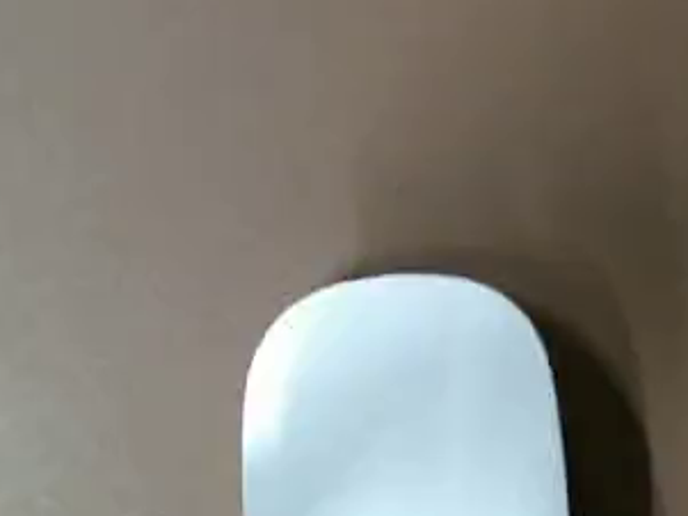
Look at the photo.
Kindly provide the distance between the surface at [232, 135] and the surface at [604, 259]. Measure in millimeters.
Roughly 74 millimeters in a straight line.
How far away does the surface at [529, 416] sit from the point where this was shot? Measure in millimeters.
That's 152 millimeters.
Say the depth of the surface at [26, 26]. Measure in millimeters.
I'd say 176 millimeters.
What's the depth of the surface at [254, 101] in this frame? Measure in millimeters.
170 millimeters or so.
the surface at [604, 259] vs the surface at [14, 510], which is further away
The surface at [14, 510] sits farther back.
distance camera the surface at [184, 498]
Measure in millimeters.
185 millimeters.
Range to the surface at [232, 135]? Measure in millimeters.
Roughly 172 millimeters from the viewpoint.
